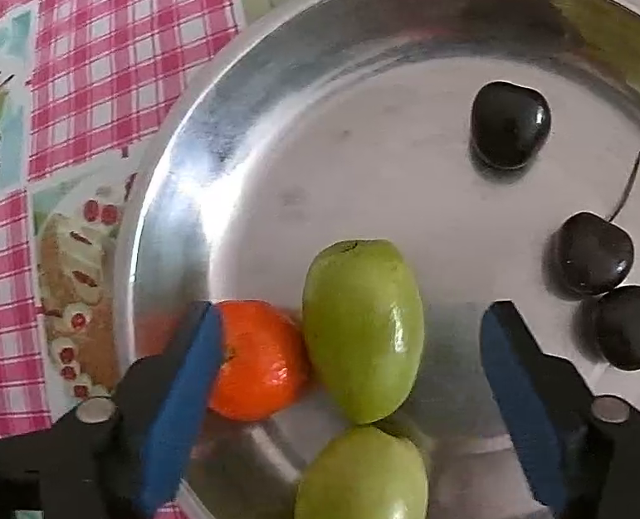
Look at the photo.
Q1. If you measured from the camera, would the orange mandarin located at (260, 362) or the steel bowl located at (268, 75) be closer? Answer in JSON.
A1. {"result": "orange mandarin"}

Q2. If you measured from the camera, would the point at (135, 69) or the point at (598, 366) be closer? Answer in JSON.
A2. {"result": "point at (598, 366)"}

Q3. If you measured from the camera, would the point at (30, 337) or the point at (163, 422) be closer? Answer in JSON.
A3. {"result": "point at (163, 422)"}

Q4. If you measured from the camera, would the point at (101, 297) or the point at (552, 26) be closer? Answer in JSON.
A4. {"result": "point at (552, 26)"}

